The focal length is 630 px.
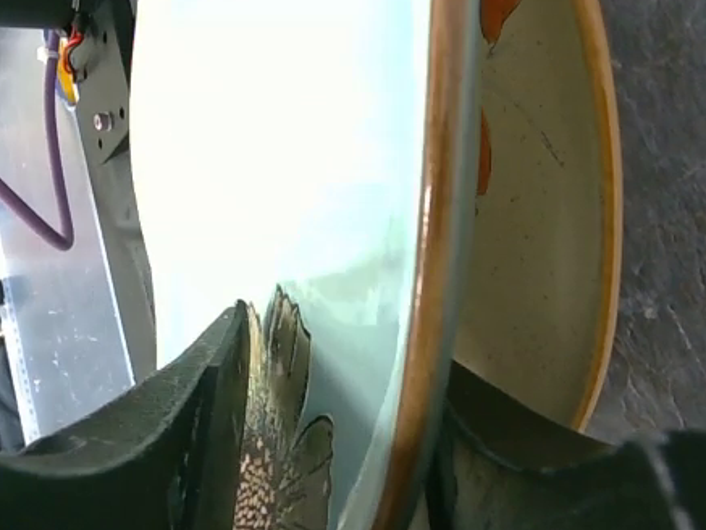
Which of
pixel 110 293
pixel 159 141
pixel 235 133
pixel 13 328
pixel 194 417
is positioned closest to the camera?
pixel 194 417

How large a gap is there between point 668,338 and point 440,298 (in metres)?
0.07

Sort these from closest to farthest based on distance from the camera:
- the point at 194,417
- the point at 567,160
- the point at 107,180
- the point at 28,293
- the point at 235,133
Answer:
the point at 194,417 → the point at 567,160 → the point at 235,133 → the point at 107,180 → the point at 28,293

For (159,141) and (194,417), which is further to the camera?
(159,141)

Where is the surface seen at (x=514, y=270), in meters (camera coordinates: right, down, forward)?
(0.030, 0.001, 0.121)

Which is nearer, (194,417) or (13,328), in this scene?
(194,417)

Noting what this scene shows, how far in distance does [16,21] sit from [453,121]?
308 mm

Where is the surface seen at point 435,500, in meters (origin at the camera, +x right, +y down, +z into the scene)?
(0.011, 0.031, 0.085)

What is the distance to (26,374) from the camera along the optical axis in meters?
0.64

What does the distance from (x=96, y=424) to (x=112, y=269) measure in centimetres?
30.3

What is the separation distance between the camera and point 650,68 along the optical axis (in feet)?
0.38

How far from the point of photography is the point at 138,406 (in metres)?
0.09

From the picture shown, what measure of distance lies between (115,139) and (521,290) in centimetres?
24.9

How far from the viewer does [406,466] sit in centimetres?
7.8

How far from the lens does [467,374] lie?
0.10 meters

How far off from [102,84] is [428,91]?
286mm

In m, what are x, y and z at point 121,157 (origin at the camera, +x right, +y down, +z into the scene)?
(-0.119, -0.055, 0.319)

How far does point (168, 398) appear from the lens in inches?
3.63

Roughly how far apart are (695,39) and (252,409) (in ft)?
0.36

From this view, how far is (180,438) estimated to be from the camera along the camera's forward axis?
0.08m

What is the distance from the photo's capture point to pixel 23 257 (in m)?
0.58

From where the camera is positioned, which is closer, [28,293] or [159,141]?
[159,141]

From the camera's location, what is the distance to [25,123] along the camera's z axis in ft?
1.64
